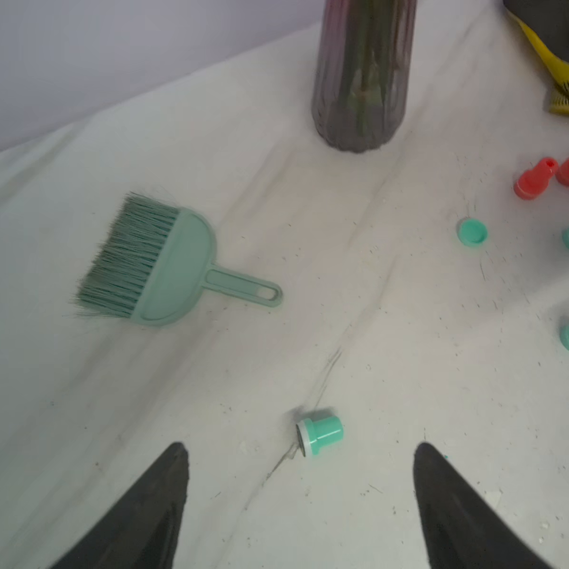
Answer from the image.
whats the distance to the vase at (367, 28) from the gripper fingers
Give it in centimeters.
around 29.8 centimeters

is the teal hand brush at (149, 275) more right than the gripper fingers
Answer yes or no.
no

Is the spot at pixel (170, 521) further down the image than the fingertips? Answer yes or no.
yes

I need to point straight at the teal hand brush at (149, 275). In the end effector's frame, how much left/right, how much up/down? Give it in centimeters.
left 15.4 centimeters / down 5.1 centimeters

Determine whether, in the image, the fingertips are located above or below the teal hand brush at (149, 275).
below

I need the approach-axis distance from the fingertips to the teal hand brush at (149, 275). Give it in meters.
around 0.223 meters

